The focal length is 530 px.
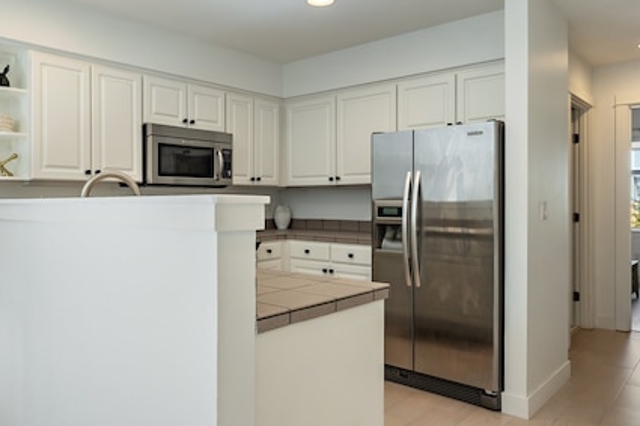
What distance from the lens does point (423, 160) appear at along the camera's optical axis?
3.28 metres

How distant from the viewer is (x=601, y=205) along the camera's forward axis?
16.5 feet

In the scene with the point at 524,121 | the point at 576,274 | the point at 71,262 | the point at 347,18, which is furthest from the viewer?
the point at 576,274

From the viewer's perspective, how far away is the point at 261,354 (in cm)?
135

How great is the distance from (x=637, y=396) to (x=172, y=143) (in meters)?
3.37

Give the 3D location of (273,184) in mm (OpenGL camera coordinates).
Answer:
(-420, 253, -4654)

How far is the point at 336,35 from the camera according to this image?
3928mm

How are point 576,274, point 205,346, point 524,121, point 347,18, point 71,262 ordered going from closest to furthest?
point 205,346, point 71,262, point 524,121, point 347,18, point 576,274

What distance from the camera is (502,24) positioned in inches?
136

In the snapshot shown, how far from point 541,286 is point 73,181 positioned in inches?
116

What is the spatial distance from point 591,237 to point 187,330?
473 cm

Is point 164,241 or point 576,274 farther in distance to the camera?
point 576,274

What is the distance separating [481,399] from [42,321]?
2.43m

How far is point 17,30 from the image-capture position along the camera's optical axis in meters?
2.87

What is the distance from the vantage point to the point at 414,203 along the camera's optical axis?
10.6 feet

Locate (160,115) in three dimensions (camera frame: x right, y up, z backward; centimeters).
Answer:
(-114, 70, -369)

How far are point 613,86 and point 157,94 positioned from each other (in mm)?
3973

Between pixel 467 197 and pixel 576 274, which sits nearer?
pixel 467 197

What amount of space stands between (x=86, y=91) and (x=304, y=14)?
1.49 meters

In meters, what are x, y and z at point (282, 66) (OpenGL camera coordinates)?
(-0.34, 1.30, -4.70)

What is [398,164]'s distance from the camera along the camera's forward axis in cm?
340

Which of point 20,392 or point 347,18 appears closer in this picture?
point 20,392

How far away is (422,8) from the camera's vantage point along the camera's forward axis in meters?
3.40
